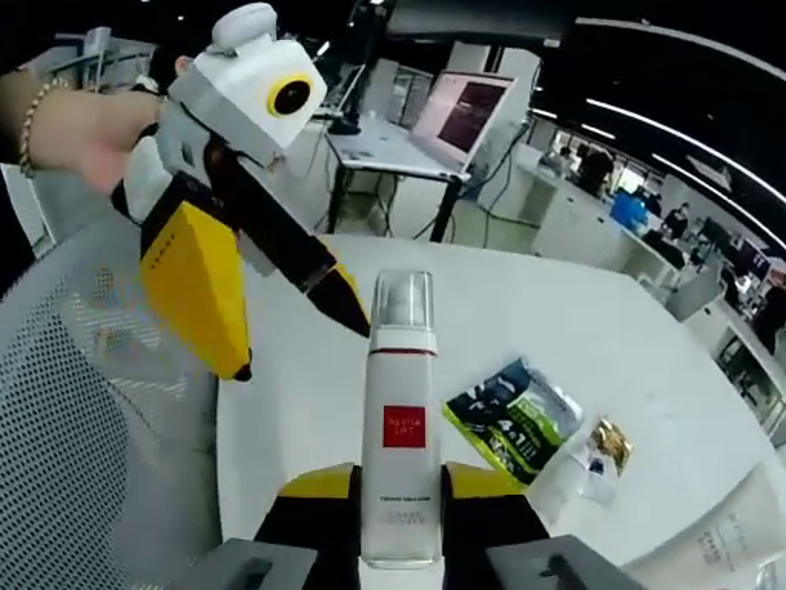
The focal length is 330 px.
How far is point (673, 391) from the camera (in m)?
0.454
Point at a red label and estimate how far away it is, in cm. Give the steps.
Location: (402, 421)
Endpoints: (384, 427), (424, 427)
Span in pixels = 424 - 384 = 40 px
Real span: about 1.4 cm
Distance from the camera = focal length * real span / span in pixels = 330 * 1.4 / 40 = 11.5 cm
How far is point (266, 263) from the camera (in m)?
0.186
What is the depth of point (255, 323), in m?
0.336
